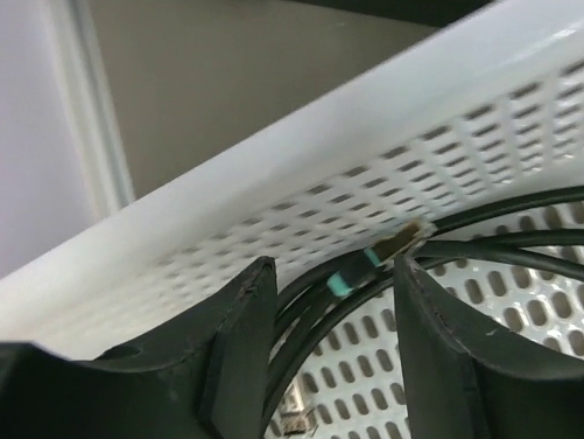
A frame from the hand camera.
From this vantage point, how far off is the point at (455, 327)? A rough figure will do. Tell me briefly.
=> 3 inches or so.
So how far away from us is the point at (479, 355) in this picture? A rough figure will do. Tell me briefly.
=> It's about 3 inches away.
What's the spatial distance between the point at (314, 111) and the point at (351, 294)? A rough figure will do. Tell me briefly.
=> I get 4 inches.
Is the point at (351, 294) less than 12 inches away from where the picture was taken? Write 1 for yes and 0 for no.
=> 1
